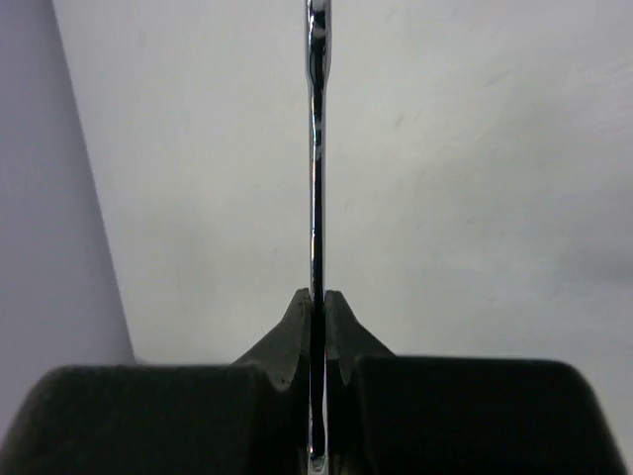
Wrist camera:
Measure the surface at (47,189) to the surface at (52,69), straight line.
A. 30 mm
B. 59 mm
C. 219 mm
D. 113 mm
C

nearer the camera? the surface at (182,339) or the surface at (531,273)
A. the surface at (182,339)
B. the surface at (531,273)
B

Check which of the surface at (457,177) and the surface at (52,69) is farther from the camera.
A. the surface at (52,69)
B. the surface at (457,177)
A

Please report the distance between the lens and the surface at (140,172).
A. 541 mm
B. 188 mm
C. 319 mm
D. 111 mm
A

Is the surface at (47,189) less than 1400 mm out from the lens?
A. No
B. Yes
B

